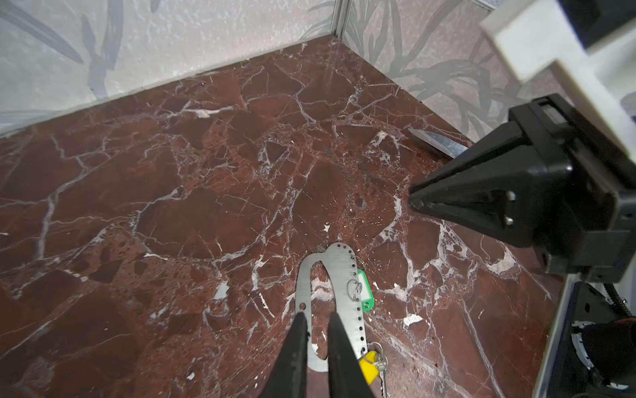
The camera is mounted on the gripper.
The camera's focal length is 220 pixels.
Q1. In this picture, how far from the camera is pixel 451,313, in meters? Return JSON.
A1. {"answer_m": 0.303}

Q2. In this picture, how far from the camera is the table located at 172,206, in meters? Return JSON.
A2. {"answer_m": 0.309}

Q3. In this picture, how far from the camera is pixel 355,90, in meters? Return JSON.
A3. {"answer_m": 0.520}

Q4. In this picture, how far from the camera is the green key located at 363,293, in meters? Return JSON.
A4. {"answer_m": 0.291}

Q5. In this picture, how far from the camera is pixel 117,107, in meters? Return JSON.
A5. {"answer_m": 0.375}

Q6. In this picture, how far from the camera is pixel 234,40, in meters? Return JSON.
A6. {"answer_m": 0.499}

